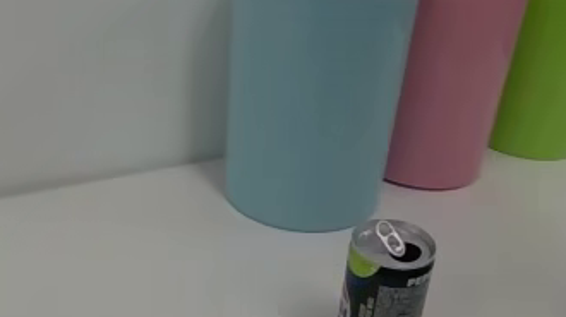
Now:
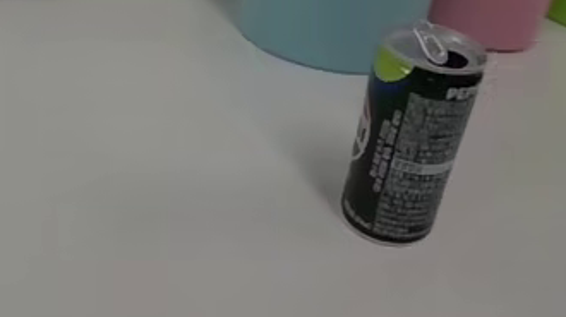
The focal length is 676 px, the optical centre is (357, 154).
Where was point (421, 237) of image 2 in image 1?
out of view
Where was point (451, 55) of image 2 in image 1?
[408, 246]
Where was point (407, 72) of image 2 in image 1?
[375, 271]
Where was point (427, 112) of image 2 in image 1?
[394, 297]
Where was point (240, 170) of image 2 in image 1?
out of view
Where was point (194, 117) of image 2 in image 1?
[200, 294]
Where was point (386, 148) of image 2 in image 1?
out of view
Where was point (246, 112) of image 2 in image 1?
[242, 283]
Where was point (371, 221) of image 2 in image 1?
out of view
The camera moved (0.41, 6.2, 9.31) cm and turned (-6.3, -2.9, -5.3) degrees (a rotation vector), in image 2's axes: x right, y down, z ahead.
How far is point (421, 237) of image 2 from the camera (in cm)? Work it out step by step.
Match in image 1: out of view, so can't triangulate
Depth by eye ≈ 35.3 cm
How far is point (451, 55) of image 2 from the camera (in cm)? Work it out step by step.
Match in image 1: (408, 246)
Lens distortion: small
Corrected for the turn = (408, 246) rotated by (6.3, 2.9, 5.3) degrees = (437, 177)
Disparity in y = 177 - 55 = 122 px
Pixels from centre = 177 - 154 = 23 px
Depth = (focal length * move down - pixels from centre * move ahead) / disparity = (676 * 6.2 - 23 * 9.31) / 122 = (4191.2 - 214.13) / 122 = 3977.07 / 122 = 32.6 cm
